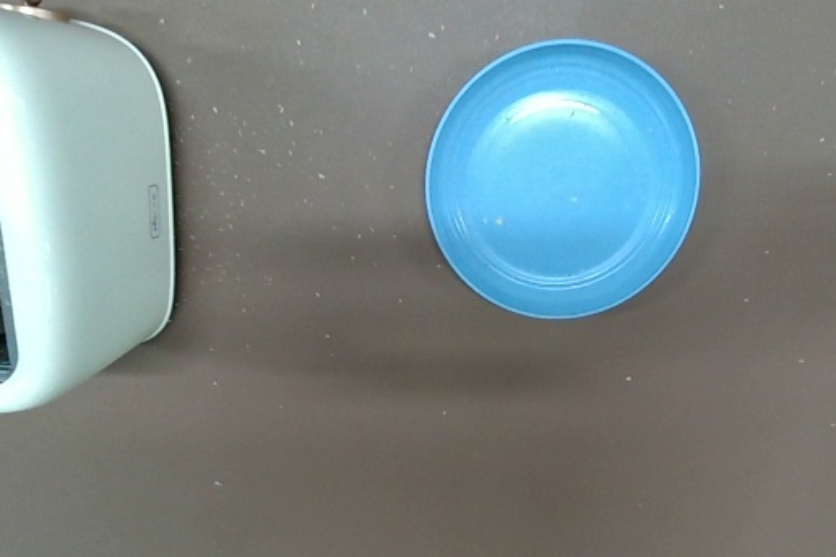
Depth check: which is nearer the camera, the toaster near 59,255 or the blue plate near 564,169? the toaster
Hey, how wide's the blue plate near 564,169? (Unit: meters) 0.198 meters
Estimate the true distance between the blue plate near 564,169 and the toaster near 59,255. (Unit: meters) 0.333 meters
